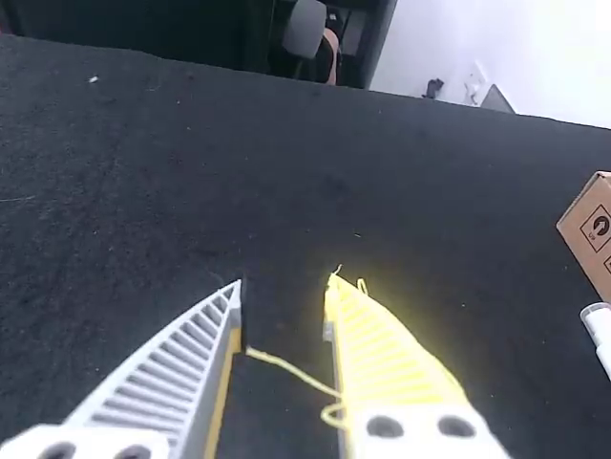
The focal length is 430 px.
the surface at <525, 156> or the white wall at <496, 49> nearer to camera
The surface at <525, 156>
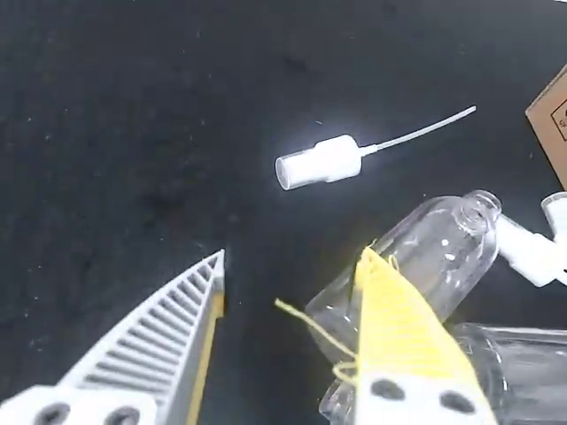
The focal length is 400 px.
the surface at <97, 220> or the surface at <104, 54> nearer to camera
The surface at <97, 220>
